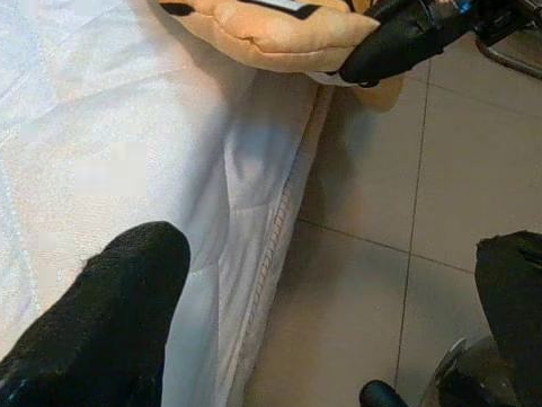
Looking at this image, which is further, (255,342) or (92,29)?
(255,342)

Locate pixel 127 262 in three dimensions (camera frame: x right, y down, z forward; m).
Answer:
(-0.025, 0.010, 0.081)

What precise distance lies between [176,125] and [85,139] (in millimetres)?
42

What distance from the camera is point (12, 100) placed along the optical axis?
8.76 inches

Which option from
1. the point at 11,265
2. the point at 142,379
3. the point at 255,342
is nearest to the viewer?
the point at 142,379

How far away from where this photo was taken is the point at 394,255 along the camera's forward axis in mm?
887

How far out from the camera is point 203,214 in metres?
0.227

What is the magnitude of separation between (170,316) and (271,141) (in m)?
0.205

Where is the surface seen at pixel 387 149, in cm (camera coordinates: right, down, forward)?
(25.8, -11.9, 101.5)

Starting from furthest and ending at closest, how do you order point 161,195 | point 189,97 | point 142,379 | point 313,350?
point 313,350
point 189,97
point 161,195
point 142,379

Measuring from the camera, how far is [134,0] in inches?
10.70

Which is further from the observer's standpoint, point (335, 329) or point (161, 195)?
point (335, 329)

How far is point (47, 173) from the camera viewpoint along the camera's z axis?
0.673ft

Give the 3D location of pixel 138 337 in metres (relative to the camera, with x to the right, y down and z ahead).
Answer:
(-0.022, 0.022, 0.076)

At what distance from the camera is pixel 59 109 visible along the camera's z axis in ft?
0.735

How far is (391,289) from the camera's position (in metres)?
0.853

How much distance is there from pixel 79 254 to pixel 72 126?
67 mm

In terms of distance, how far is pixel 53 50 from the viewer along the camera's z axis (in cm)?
24.3

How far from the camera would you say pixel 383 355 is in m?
0.788

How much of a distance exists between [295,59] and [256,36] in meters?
0.019

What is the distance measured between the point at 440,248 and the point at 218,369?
0.760 m

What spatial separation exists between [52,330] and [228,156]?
0.194 meters

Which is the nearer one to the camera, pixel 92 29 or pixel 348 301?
pixel 92 29
